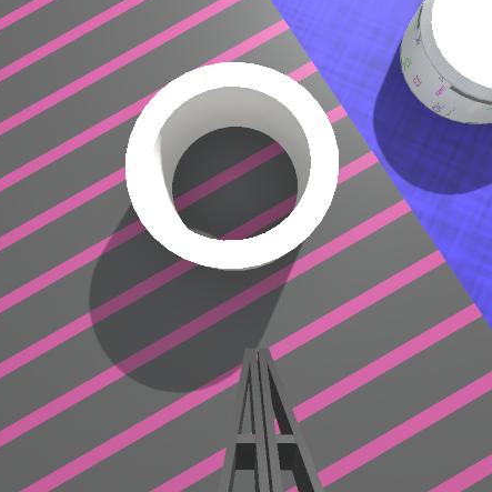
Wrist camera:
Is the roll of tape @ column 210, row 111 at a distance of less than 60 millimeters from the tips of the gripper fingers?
no

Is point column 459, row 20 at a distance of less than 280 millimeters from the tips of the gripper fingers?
yes

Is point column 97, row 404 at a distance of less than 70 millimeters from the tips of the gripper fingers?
no

